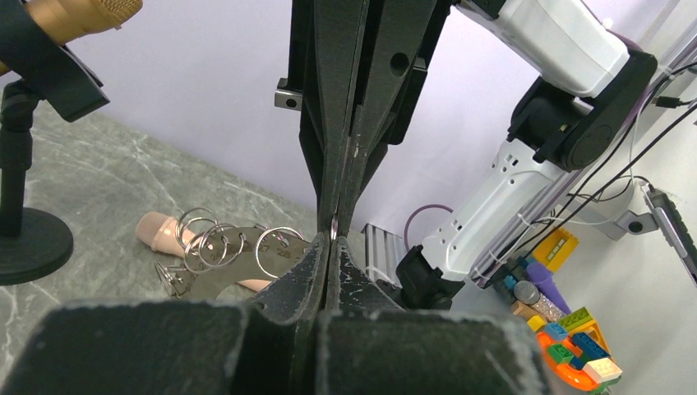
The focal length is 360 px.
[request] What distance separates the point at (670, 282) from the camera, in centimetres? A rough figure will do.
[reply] 82 cm
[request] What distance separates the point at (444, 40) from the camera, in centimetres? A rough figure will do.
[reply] 63 cm
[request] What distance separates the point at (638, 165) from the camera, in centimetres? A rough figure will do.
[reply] 79 cm
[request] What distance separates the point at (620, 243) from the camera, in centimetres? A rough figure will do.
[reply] 87 cm
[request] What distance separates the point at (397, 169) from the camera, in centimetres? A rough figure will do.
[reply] 76 cm
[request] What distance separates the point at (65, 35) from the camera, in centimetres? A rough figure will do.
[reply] 29 cm
